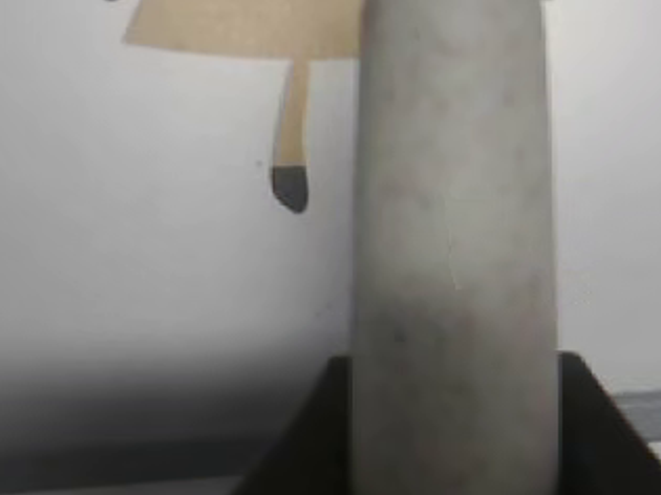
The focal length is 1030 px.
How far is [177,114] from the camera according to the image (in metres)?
0.148

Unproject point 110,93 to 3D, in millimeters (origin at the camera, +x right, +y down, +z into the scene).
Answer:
(-30, -21, 148)

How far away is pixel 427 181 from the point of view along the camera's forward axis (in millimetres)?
80

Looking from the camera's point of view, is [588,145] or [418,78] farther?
[588,145]

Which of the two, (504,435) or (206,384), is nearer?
(504,435)

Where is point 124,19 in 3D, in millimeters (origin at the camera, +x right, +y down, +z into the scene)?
(-28, -31, 147)

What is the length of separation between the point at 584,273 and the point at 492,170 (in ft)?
0.238

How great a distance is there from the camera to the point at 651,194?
0.146m

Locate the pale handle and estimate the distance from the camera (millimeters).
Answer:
(445, 210), 80 millimeters

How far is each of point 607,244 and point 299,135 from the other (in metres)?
0.047

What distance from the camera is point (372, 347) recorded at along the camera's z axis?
0.278 feet

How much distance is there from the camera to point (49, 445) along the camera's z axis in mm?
153

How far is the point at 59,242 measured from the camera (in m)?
0.150

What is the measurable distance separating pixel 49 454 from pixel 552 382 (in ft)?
0.295

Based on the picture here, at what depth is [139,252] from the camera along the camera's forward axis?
14.9cm

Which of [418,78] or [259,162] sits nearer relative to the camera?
[418,78]

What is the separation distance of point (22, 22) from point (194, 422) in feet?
0.197

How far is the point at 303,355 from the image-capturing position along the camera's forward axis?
150 millimetres
